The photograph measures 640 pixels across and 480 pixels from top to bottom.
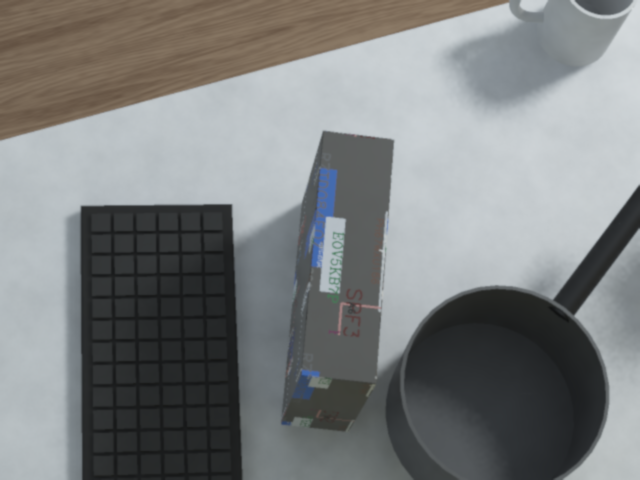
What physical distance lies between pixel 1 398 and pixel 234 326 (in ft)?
0.660

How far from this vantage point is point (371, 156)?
4.289 ft

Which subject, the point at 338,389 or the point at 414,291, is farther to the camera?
the point at 414,291

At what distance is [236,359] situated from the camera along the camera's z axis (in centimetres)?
139.6

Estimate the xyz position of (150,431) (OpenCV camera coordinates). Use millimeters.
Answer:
(-139, 157, 1367)

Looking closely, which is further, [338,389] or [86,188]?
[86,188]

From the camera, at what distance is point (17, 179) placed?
1.440 meters

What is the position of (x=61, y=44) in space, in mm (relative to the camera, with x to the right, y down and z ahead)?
(-366, -276, 2360)

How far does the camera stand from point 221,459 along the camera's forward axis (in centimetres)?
136.3

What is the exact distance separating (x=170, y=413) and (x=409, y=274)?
244 millimetres

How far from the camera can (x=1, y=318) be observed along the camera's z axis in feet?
4.588

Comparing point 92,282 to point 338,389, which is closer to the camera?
point 338,389

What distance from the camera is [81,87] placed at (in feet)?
7.684

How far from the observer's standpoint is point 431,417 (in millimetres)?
1408

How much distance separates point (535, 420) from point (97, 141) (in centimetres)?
44.9

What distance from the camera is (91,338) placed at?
1387 millimetres

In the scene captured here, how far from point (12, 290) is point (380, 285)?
33.4 centimetres

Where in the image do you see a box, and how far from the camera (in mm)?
(338,282), 1270 mm
